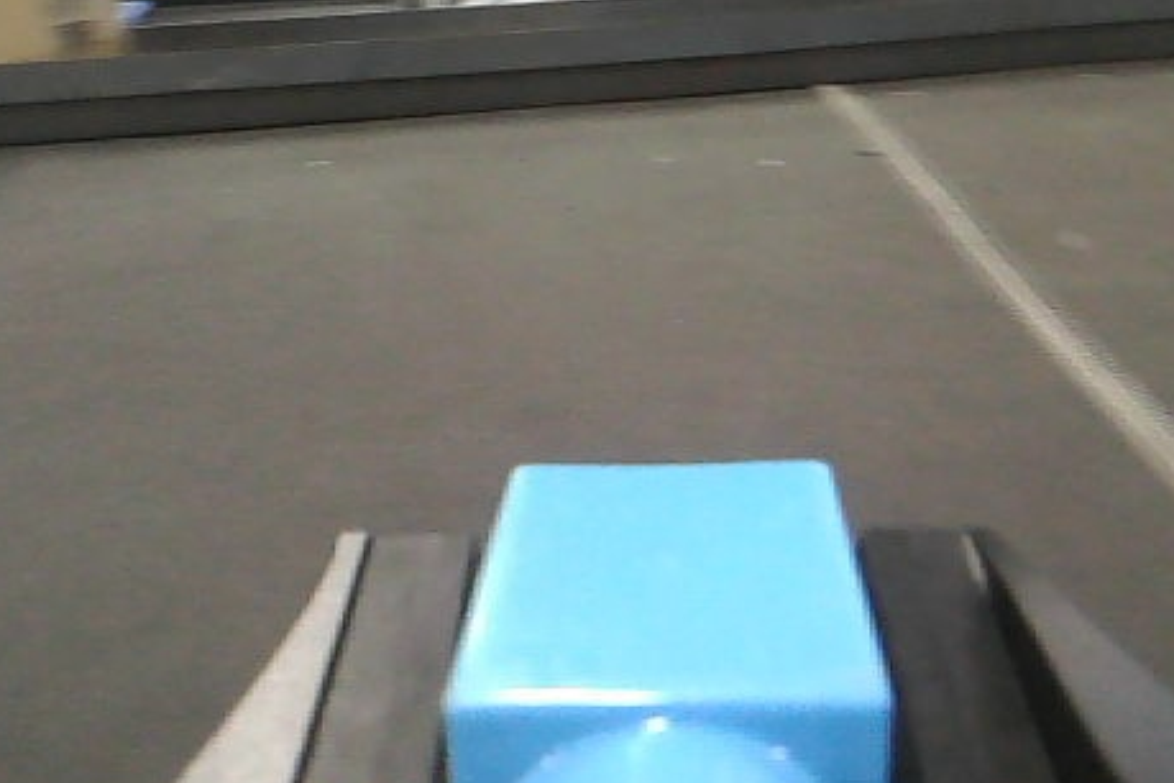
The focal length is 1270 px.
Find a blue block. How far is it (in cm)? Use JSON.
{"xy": [671, 717], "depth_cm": 8.3}
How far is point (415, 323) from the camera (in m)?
0.84
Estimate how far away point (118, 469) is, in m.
0.69
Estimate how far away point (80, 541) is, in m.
0.63
